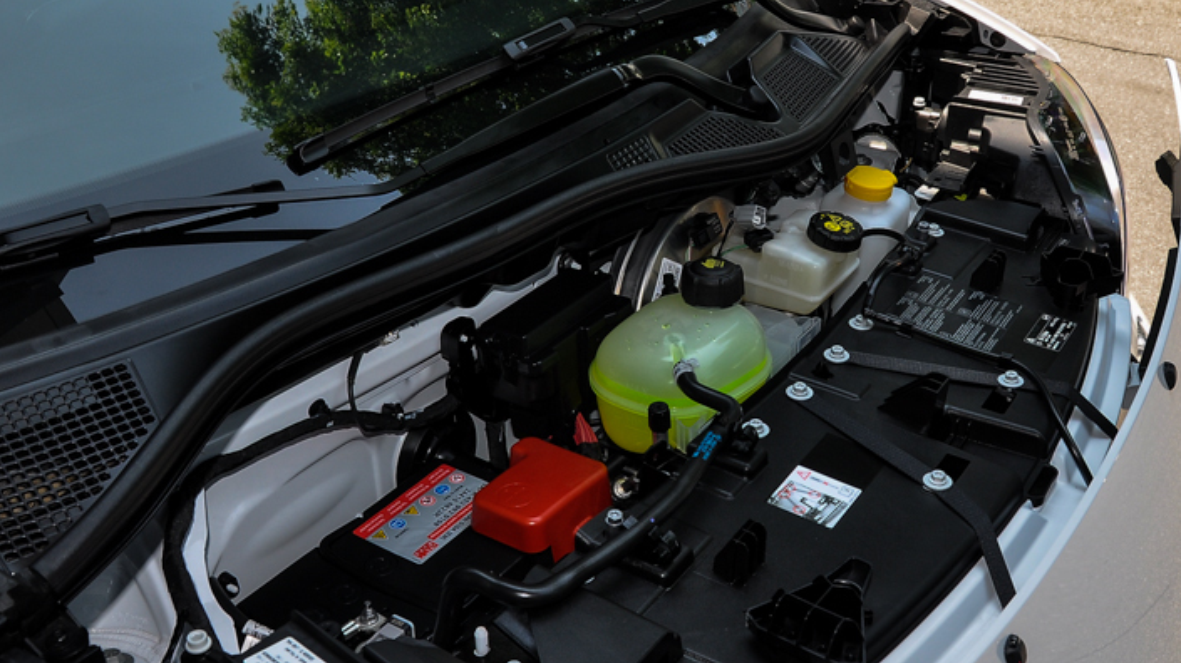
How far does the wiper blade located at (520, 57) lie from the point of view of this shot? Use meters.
1.51 m.

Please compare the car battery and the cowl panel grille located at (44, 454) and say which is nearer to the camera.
The cowl panel grille.

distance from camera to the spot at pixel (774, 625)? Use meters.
1.26 m.

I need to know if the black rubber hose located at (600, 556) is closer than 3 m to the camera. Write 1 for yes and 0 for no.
1

